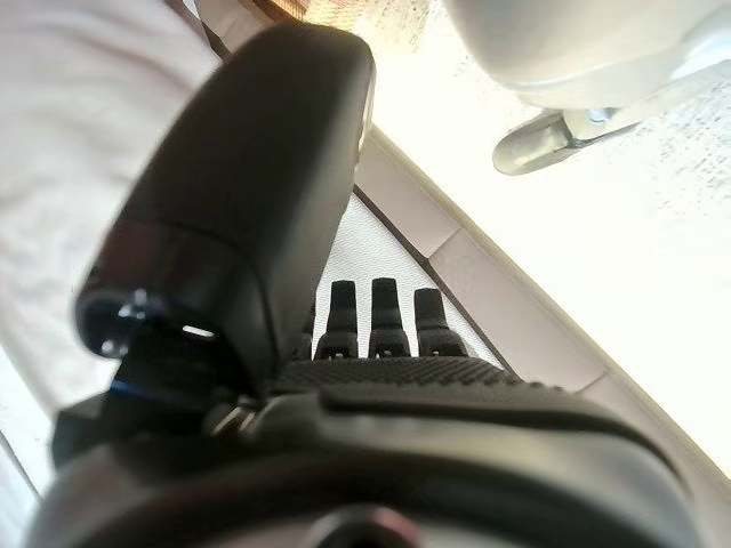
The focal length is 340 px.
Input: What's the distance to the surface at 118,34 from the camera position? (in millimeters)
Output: 484 mm from the camera.
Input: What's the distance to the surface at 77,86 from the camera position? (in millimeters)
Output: 451 mm from the camera.
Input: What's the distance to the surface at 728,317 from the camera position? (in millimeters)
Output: 447 mm from the camera.
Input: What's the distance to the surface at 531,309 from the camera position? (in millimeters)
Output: 461 mm from the camera.
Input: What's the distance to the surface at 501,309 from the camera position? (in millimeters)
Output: 469 mm from the camera.
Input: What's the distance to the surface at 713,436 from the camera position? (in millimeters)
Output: 480 mm from the camera.
